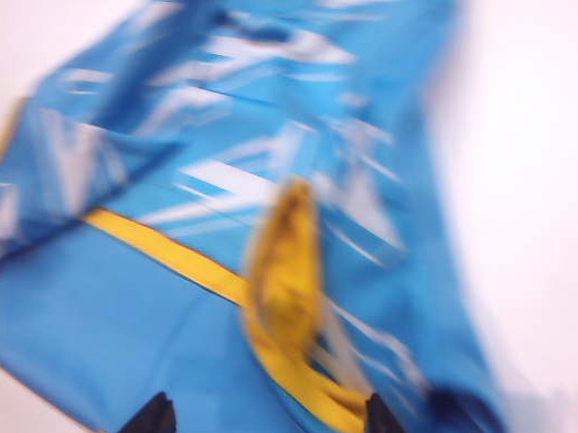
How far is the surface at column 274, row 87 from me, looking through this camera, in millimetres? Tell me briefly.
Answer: Looking through the camera, the surface at column 274, row 87 is about 326 millimetres away.
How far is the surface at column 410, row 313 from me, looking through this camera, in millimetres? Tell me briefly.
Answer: Looking through the camera, the surface at column 410, row 313 is about 244 millimetres away.
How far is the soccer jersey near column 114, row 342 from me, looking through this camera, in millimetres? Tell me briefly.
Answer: Looking through the camera, the soccer jersey near column 114, row 342 is about 327 millimetres away.
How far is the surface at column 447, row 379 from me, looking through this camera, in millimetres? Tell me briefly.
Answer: Looking through the camera, the surface at column 447, row 379 is about 226 millimetres away.
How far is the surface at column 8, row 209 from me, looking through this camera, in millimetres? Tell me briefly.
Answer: Looking through the camera, the surface at column 8, row 209 is about 391 millimetres away.
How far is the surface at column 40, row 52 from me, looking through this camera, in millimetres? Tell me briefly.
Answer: Looking through the camera, the surface at column 40, row 52 is about 455 millimetres away.
